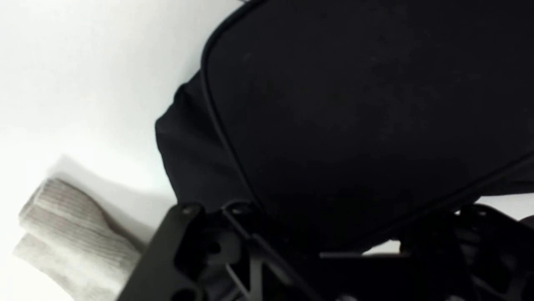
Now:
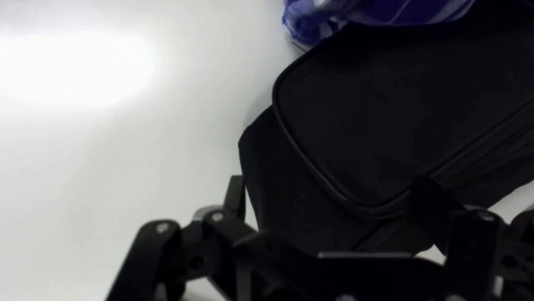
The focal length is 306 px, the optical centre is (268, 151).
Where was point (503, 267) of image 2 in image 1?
on the gripper
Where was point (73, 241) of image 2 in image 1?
out of view
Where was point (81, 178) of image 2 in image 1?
out of view
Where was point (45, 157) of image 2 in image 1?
out of view
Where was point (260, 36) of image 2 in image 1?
out of view
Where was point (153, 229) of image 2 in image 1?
on the gripper
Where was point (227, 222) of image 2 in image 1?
on the gripper
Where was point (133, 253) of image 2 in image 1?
on the gripper
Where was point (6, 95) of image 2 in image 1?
out of view
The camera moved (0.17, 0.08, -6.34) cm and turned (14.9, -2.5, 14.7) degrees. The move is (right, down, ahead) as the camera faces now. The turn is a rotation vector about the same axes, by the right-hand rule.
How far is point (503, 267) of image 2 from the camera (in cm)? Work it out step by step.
Same point in image 1: it moves with the camera, so can't triangulate
Estimated depth ≈ 11.6 cm
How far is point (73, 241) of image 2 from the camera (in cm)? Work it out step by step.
Same point in image 1: out of view, so can't triangulate
Estimated depth ≈ 21.9 cm
